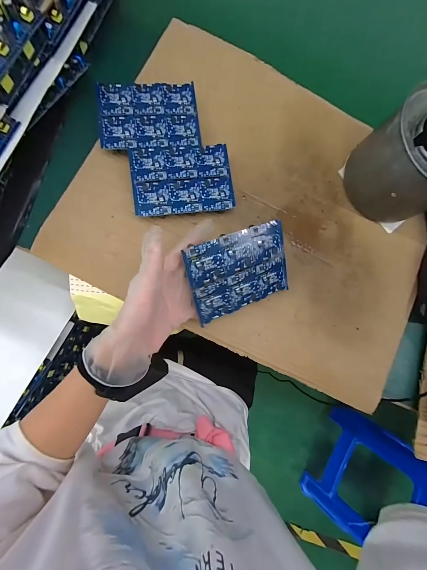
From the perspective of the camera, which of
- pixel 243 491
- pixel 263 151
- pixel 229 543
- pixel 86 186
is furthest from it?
pixel 263 151

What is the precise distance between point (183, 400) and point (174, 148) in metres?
0.417

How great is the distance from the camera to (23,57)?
284 millimetres

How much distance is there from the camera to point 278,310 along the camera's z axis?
360 millimetres

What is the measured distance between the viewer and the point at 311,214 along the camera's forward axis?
0.386 m

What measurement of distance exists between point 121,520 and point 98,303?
0.238m

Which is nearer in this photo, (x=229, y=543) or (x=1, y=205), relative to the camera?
(x=229, y=543)

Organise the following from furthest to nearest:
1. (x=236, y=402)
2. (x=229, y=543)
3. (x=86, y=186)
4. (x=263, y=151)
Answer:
(x=236, y=402) → (x=263, y=151) → (x=86, y=186) → (x=229, y=543)

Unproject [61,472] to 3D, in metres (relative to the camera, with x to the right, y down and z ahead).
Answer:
(-0.168, 0.207, 0.282)

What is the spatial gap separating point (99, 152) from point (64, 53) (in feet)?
0.397

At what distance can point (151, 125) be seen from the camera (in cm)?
35.3

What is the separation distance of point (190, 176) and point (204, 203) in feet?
0.143

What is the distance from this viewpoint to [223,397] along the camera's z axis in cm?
48.5

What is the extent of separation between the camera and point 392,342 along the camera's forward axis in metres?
0.377

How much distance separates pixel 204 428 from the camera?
412mm

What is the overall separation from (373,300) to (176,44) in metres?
0.484

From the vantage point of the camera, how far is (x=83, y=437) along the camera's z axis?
0.298 meters

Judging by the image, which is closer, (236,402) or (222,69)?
(222,69)

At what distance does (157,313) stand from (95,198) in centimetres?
19.7

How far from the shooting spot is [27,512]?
23.0 centimetres

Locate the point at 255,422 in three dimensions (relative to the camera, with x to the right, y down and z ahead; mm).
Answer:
(179, 587, 1084)

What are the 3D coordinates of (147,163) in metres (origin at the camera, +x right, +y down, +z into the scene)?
(-0.089, -0.163, 0.343)
